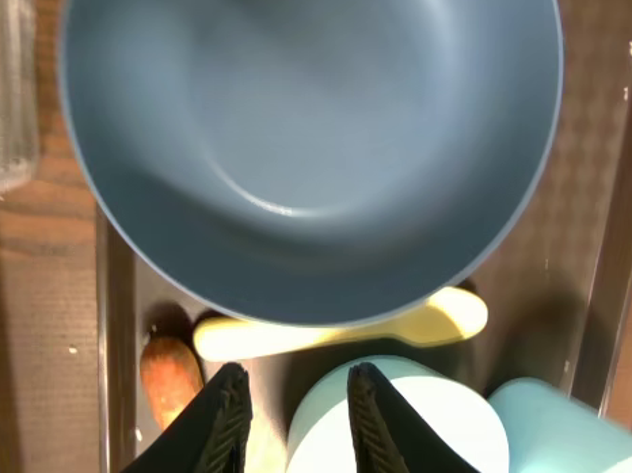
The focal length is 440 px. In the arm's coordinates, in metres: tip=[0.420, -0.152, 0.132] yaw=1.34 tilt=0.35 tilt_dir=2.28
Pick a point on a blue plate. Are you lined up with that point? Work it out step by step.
Blue plate: at (305, 136)
Going straight down, the gripper lands at: (241, 260)
Offset right in the picture ≈ 0.035 m
Offset up in the picture ≈ 0.057 m
Picture right, in the arm's axes = (cos(yaw), sin(yaw)) = (cos(1.34), sin(1.34)) = (0.229, 0.973)
Picture up, in the arm's axes = (-sin(yaw), cos(yaw)) = (-0.973, 0.229)
Move = offset right × picture right + offset up × picture up = 0.035 × (0.229, 0.973) + 0.057 × (-0.973, 0.229) = (-0.047, 0.047) m
Goal = tip + move = (0.420, -0.152) + (-0.047, 0.047) = (0.373, -0.105) m
Distance to move = √((-0.047)² + 0.047²) = 0.066 m
Lined up (within 0.02 m)? 0.066 ≥ 0.02, so no
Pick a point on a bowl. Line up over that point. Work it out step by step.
Bowl: at (460, 422)
Going straight down, the gripper lands at: (241, 260)
Offset right in the picture ≈ 0.107 m
Offset up in the picture ≈ -0.084 m
Picture right, in the arm's axes = (cos(yaw), sin(yaw)) = (cos(1.34), sin(1.34)) = (0.229, 0.973)
Picture up, in the arm's axes = (-sin(yaw), cos(yaw)) = (-0.973, 0.229)
Move = offset right × picture right + offset up × picture up = 0.107 × (0.229, 0.973) + (-0.084) × (-0.973, 0.229) = (0.106, 0.085) m
Goal = tip + move = (0.420, -0.152) + (0.106, 0.085) = (0.526, -0.067) m
Distance to move = √(0.106² + 0.085²) = 0.136 m
Lined up to begin with (within 0.02 m)? 0.136 ≥ 0.02, so no
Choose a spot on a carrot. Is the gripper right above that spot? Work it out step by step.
Carrot: at (172, 372)
Going straight down, the gripper lands at: (241, 260)
Offset right in the picture ≈ -0.033 m
Offset up in the picture ≈ -0.052 m
Picture right, in the arm's axes = (cos(yaw), sin(yaw)) = (cos(1.34), sin(1.34)) = (0.229, 0.973)
Picture up, in the arm's axes = (-sin(yaw), cos(yaw)) = (-0.973, 0.229)
Move = offset right × picture right + offset up × picture up = -0.033 × (0.229, 0.973) + (-0.052) × (-0.973, 0.229) = (0.043, -0.044) m
Goal = tip + move = (0.420, -0.152) + (0.043, -0.044) = (0.463, -0.196) m
Distance to move = √(0.043² + (-0.044)²) = 0.062 m
Lined up (within 0.02 m)? 0.062 ≥ 0.02, so no
